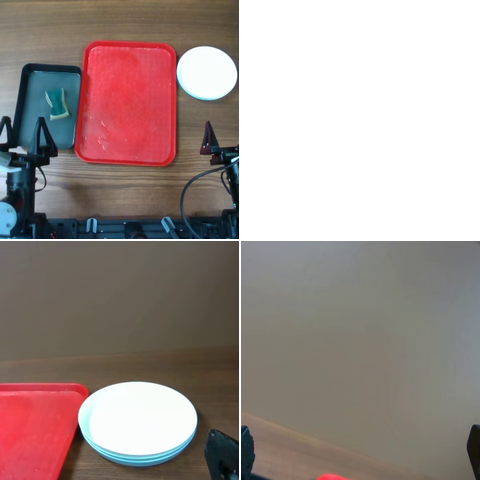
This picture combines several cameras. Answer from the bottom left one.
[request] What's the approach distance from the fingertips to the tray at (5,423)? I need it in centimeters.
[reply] Still 23.6 centimeters.
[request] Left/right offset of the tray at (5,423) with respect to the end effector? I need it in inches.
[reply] I'd say 7.0 inches left.
